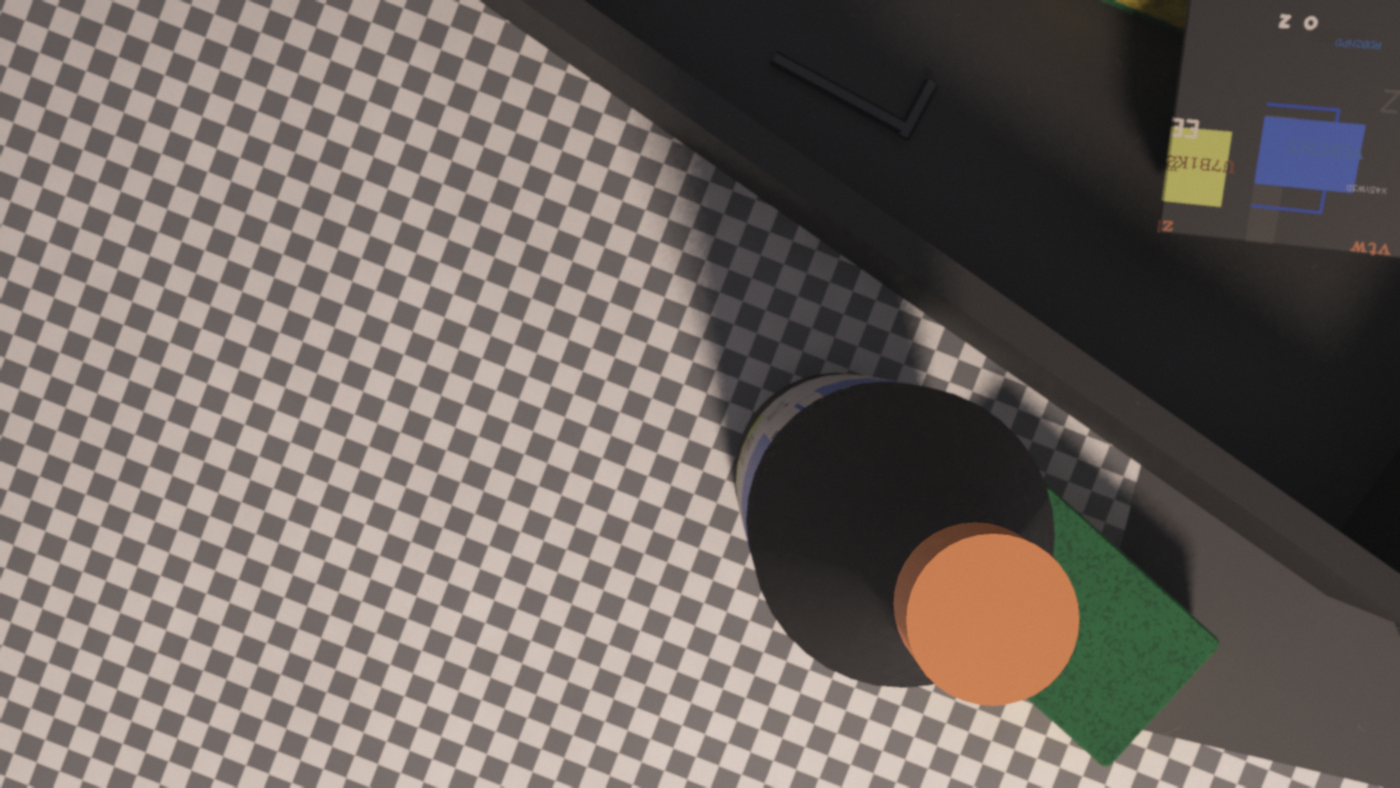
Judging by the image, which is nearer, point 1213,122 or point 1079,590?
point 1213,122

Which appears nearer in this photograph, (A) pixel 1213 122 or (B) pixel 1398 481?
(A) pixel 1213 122

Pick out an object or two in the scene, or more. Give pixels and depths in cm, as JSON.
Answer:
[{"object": "bottle", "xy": [905, 538], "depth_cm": 29.4}]

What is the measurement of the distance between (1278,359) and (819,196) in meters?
0.197

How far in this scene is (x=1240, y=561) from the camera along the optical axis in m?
0.563

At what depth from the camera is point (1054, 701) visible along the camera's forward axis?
0.535m

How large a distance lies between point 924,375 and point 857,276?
0.146 feet

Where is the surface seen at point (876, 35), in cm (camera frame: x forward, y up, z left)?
(55.4, 13.2, -6.5)

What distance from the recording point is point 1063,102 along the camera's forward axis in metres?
0.555

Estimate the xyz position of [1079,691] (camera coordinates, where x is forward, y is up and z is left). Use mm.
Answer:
(535, -105, -135)

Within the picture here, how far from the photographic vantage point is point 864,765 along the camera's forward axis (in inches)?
22.29

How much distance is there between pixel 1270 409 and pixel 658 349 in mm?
228

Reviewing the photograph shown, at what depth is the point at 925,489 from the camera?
32.7cm

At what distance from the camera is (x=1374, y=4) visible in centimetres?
46.6

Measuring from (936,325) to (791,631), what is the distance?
0.708 feet

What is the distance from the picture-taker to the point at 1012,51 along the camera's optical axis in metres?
0.554

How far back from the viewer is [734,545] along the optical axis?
1.849ft

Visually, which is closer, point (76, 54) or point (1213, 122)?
point (1213, 122)
